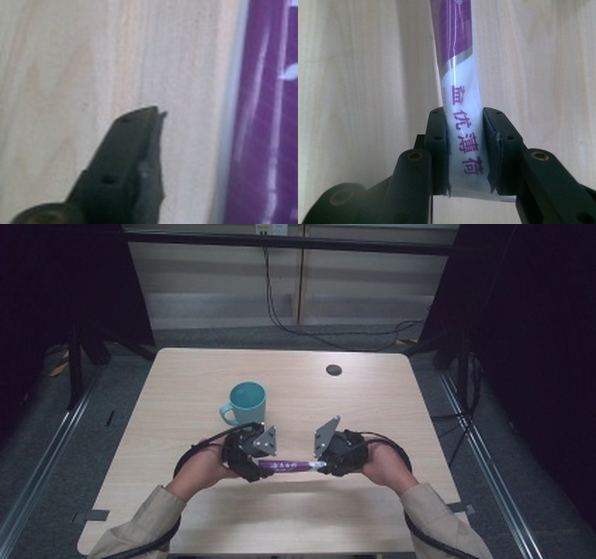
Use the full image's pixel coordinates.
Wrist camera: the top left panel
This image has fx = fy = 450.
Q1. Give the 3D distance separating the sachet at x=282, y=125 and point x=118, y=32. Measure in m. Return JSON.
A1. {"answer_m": 0.116}

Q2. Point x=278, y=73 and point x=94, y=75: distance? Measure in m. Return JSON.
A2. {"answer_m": 0.112}

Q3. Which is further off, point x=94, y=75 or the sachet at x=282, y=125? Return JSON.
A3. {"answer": "point x=94, y=75"}

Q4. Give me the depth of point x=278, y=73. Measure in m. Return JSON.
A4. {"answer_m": 0.092}

